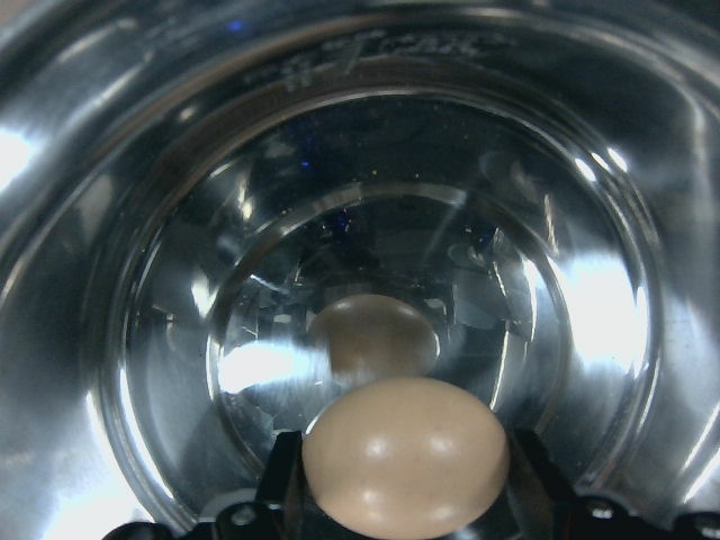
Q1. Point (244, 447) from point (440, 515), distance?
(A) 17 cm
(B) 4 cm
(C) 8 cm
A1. (C) 8 cm

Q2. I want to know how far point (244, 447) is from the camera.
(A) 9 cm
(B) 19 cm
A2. (B) 19 cm

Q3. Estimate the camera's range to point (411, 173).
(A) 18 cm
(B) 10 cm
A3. (A) 18 cm

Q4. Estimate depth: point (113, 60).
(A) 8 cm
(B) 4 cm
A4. (A) 8 cm

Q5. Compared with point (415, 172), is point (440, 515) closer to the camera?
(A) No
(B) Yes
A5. (B) Yes

